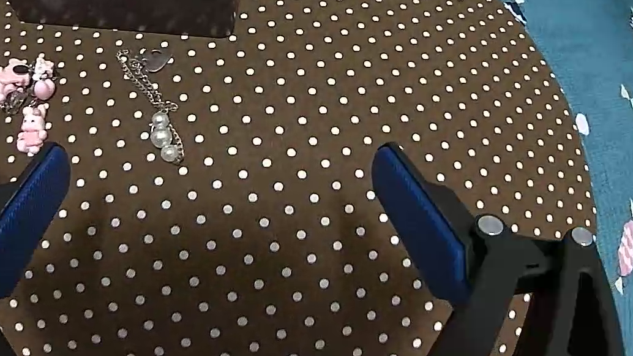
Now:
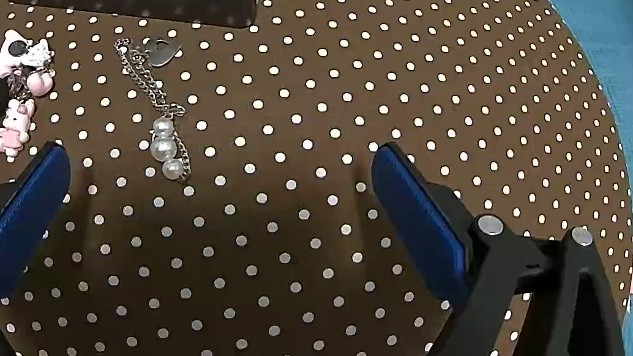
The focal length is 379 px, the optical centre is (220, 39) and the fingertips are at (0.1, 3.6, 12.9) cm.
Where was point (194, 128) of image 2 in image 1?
[185, 121]
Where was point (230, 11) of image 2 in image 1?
[213, 24]
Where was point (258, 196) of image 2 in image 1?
[249, 193]
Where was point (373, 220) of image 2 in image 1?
[353, 218]
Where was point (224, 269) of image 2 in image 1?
[223, 258]
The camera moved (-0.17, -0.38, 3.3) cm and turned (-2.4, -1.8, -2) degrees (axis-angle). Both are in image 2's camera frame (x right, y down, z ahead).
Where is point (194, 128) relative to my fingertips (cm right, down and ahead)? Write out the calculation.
Same point in image 1: (185, 121)
Lens distortion: small
Without the rotation = (185, 121) rotated by (2.4, 1.8, 2) degrees = (195, 103)
Parallax in y = 103 − 128 = -25 px
Pixels from centre = 103 − 39 = 64 px
Depth = (focal length × move down − pixels from centre × move ahead) / parallax = (379 × (-0.38) − 64 × 3.3) / (-25) = (-144.02 − 211.2) / (-25) = -355.22 / (-25) = 14.2 cm
Right of the camera = (x − centre x) × depth / focal length = (194 − 220) × 14.2 / 379 = -1.0 cm
Down from the camera = (y − centre y) × depth / focal length = (128 − 39) × 14.2 / 379 = 3.3 cm
From the fingertips = (right, down, depth) − fingertips = (-1.0, 3.3, 14.2) − (0.1, 3.6, 12.9) = (-1.1, -0.3, 1.3) cm
Between the fingers? maybe
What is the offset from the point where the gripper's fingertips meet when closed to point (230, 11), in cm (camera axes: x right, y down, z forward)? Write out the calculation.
Same point in image 1: (213, 24)
Lens distortion: small
Without the rotation = (213, 24) rotated by (2.4, 1.8, 2) degrees = (226, 8)
Parallax in x = 226 − 230 = -4 px, too small to triangulate
Depth ≈ 16.5 cm
Right of the camera = (x − centre x) × depth / focal length = (230 − 220) × 16.5 / 379 = 0.4 cm
Down from the camera = (y − centre y) × depth / focal length = (11 − 39) × 16.5 / 379 = -1.2 cm
From the fingertips = (right, down, depth) − fingertips = (0.4, -1.2, 16.5) − (0.1, 3.6, 12.9) = (0.3, -4.8, 3.6) cm
Between the fingers? no
